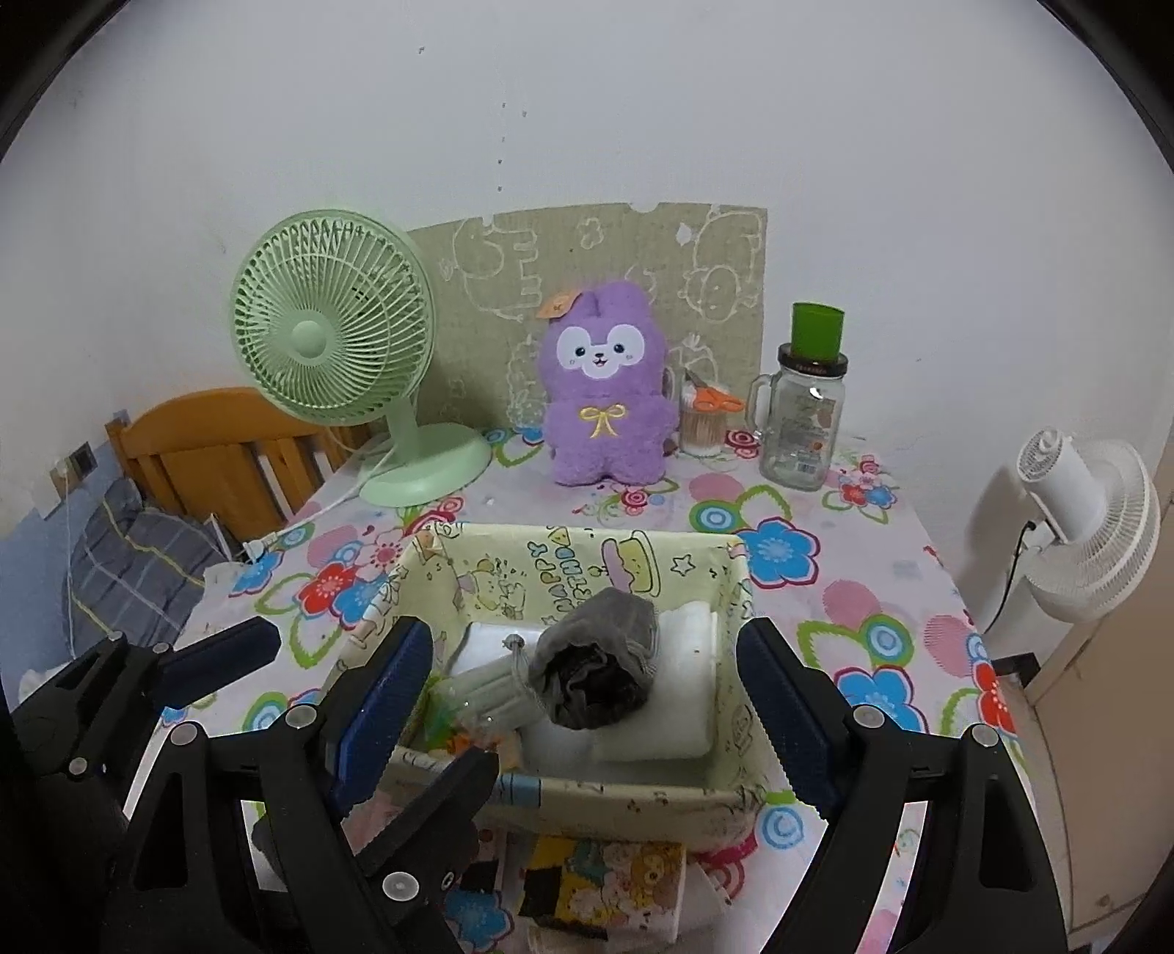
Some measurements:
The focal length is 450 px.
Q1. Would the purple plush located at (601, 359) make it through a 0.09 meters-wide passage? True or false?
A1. false

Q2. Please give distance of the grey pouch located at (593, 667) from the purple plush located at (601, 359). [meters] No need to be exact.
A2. 0.32 meters

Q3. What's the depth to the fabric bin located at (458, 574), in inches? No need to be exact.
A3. 11 inches

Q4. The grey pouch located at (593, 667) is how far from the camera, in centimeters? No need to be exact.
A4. 21 centimeters

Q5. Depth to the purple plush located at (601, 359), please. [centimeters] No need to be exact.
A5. 44 centimeters

